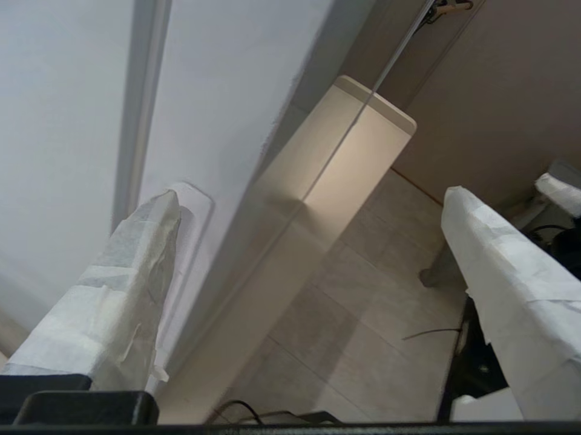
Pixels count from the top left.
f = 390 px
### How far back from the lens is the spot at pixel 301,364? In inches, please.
Around 55.1 in.

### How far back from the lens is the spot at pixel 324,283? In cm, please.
About 160.2 cm from the camera.

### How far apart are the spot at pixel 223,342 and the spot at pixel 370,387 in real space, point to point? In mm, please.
1153 mm or so.

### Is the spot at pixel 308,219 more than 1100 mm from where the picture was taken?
Nope

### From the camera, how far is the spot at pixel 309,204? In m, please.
I'd say 0.644 m.

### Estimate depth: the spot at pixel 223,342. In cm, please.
Approximately 43.9 cm.

